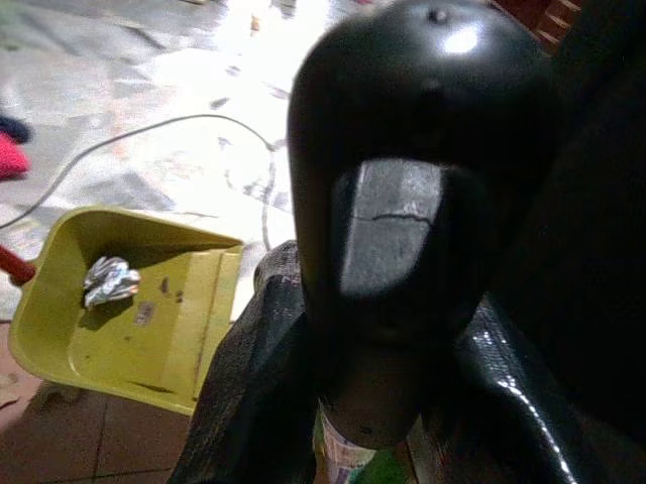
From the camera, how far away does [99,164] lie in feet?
3.717

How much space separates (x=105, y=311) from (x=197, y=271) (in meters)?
0.148

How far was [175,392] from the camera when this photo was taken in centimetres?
60.4

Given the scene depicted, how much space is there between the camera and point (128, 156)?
118.5 centimetres

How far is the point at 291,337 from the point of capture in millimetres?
63

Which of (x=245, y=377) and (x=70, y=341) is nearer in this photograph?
(x=245, y=377)

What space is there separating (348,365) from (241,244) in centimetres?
67.8

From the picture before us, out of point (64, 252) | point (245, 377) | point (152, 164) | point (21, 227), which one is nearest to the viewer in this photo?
point (245, 377)

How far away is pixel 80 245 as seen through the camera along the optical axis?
0.606 meters

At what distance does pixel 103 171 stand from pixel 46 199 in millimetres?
162

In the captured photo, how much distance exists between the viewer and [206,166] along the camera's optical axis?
1244mm

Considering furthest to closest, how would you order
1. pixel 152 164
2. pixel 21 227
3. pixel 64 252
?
1. pixel 152 164
2. pixel 21 227
3. pixel 64 252

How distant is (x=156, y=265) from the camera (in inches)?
26.76

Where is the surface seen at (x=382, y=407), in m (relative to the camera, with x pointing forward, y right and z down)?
(0.068, 0.010, 0.028)

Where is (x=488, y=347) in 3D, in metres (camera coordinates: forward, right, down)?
(0.061, 0.025, 0.016)

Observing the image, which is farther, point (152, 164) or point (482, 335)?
point (152, 164)

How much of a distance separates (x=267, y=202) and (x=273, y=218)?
0.214ft

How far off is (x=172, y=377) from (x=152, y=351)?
51 millimetres

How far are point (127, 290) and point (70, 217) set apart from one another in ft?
0.465

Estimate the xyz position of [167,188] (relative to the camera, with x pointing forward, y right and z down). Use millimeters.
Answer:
(1143, -430, -139)

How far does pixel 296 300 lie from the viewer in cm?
6.7

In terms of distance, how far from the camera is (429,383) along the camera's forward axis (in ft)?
0.211
